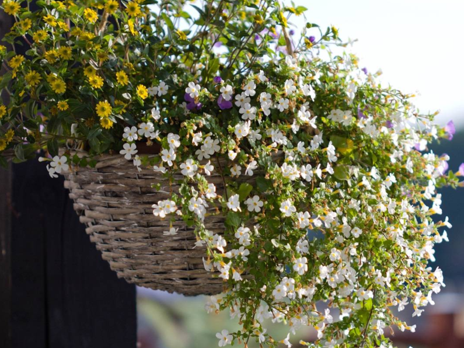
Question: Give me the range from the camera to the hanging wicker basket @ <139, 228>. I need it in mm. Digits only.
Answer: 1083

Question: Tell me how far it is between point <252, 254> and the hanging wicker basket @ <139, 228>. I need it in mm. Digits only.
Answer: 130

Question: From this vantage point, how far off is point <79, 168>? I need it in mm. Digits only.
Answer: 1070

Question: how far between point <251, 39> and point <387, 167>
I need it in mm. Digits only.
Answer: 227

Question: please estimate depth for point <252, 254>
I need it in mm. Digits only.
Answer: 1068

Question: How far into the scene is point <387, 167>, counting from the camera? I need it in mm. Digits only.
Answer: 1190

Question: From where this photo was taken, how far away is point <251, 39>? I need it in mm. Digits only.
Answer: 1164

